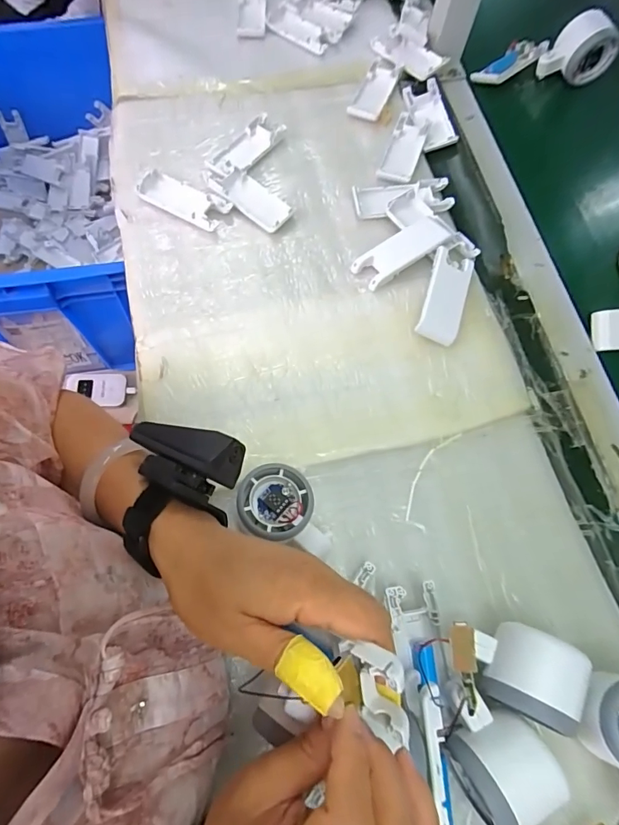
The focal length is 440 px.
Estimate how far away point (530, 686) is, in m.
0.287
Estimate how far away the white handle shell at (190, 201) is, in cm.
49.0
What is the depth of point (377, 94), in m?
0.551
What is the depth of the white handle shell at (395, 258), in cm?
45.3
